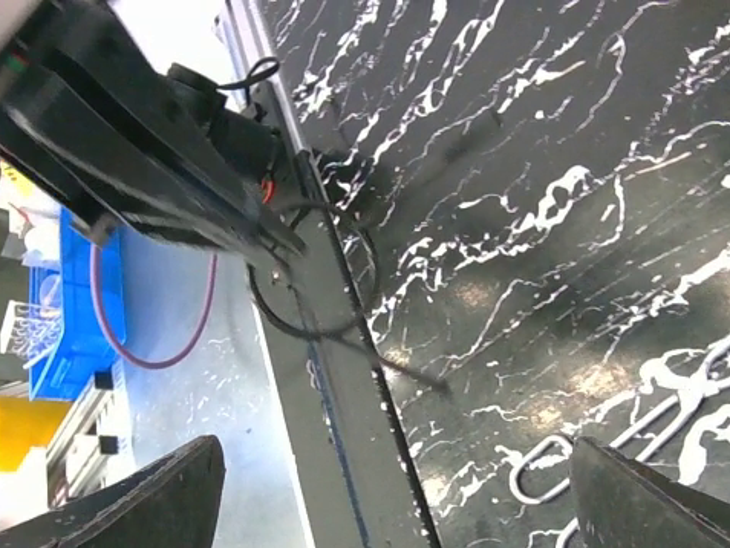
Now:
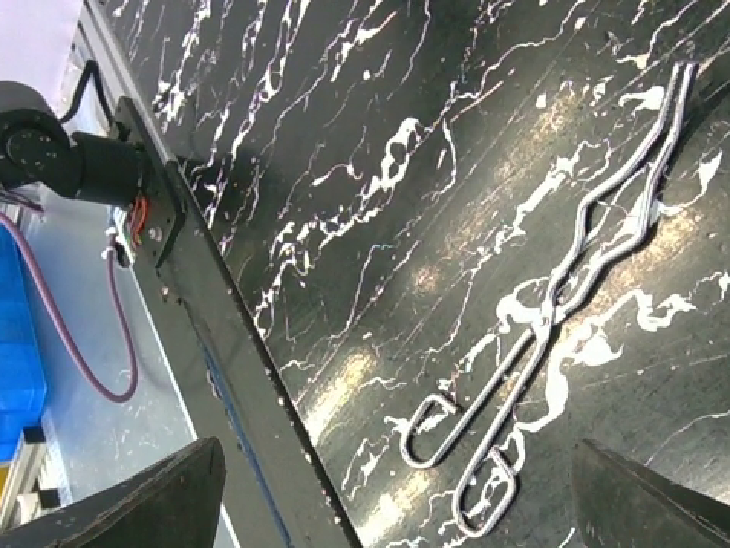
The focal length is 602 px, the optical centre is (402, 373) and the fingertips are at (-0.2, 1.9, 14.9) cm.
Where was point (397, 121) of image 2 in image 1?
[564, 166]
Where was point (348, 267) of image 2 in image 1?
[483, 294]
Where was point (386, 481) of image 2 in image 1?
[486, 506]
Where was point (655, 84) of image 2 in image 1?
out of view
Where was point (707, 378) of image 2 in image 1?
out of view
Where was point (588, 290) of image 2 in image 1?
out of view
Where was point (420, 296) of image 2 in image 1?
[558, 338]
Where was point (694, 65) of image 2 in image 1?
out of view
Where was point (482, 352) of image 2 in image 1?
[617, 407]
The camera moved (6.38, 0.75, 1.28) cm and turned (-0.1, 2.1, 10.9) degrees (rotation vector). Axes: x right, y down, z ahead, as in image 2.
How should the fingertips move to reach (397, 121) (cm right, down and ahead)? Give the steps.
Same point in image 1: (564, 166)
Lens distortion: small
Without the rotation = (564, 166) rotated by (0.1, -2.1, -10.9) degrees = (499, 142)
Shift in x = 499 - 397 = 102 px
Pixels from centre = 499 - 402 = 97 px
Depth = (focal length · move right - pixels from centre · move ahead) / shift = (602 · 6.38 - 97 · 1.28) / 102 = (3840.76 - 124.16) / 102 = 3716.6 / 102 = 36.4 cm
Right of the camera = (x - centre x) · depth / focal length = (397 - 402) · 36.4 / 602 = -0.3 cm
Down from the camera = (y - centre y) · depth / focal length = (121 - 373) · 36.4 / 602 = -15.2 cm
Offset = (right, down, depth) - fingertips = (-0.3, -15.2, 36.4) - (-0.2, 1.9, 14.9) = (-0.1, -17.1, 21.5) cm
Between the fingers? no
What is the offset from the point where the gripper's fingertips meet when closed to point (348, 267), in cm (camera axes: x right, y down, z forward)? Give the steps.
Same point in image 1: (483, 294)
Lens distortion: small
Without the rotation = (483, 294) rotated by (0.1, -2.1, -10.9) degrees = (444, 281)
Shift in x = 444 - 348 = 96 px
Pixels from centre = 444 - 402 = 42 px
Depth = (focal length · move right - pixels from centre · move ahead) / shift = (602 · 6.38 - 42 · 1.28) / 96 = (3840.76 - 53.76) / 96 = 3787 / 96 = 39.4 cm
Right of the camera = (x - centre x) · depth / focal length = (348 - 402) · 39.4 / 602 = -3.5 cm
Down from the camera = (y - centre y) · depth / focal length = (267 - 373) · 39.4 / 602 = -6.9 cm
Offset = (right, down, depth) - fingertips = (-3.5, -6.9, 39.4) - (-0.2, 1.9, 14.9) = (-3.3, -8.8, 24.5) cm
Between the fingers? no
